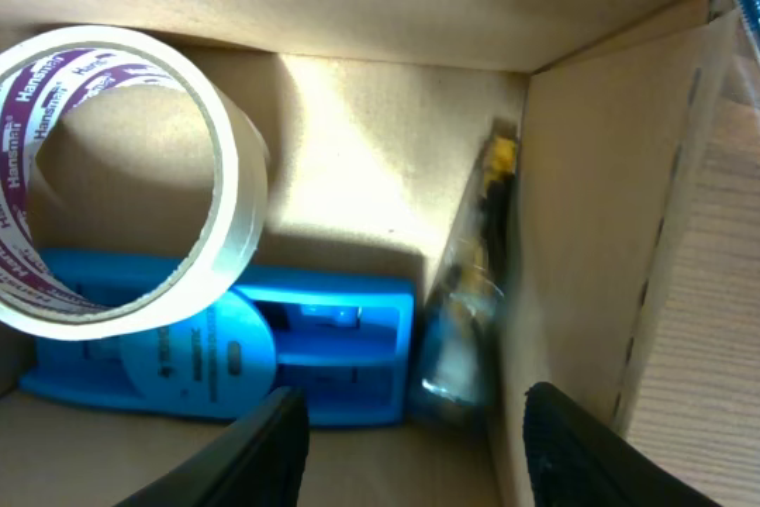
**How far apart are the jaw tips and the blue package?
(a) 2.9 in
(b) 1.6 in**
(a)

